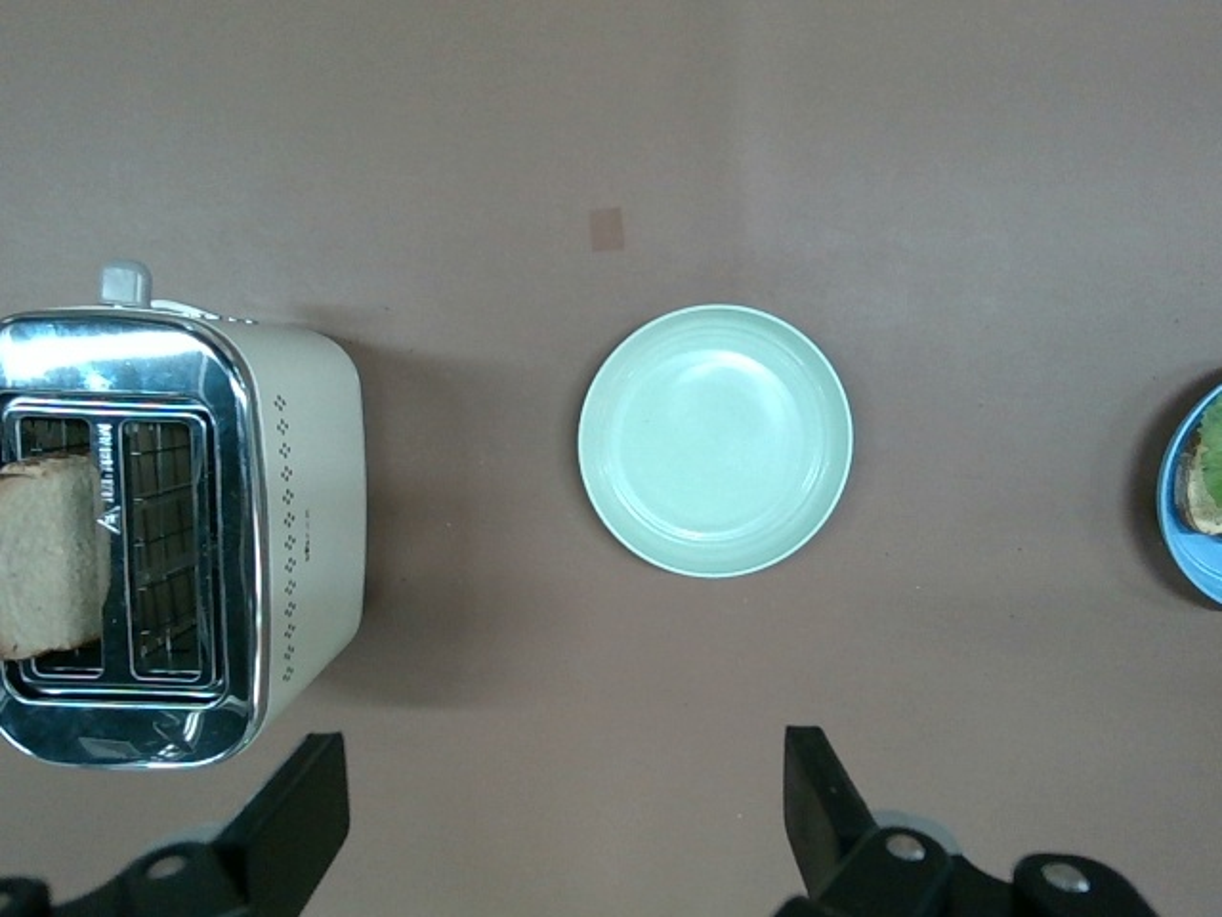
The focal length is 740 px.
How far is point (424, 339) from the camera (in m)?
0.549
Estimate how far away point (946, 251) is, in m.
0.542
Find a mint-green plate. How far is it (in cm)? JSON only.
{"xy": [715, 434], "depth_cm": 55.1}
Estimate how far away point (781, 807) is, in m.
0.599
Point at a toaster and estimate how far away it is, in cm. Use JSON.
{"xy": [218, 425], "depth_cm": 37.6}
